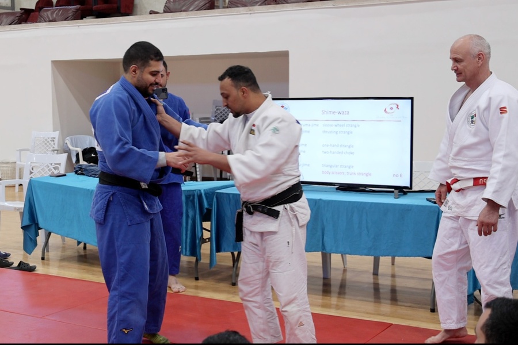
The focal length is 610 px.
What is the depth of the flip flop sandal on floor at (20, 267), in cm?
489.5
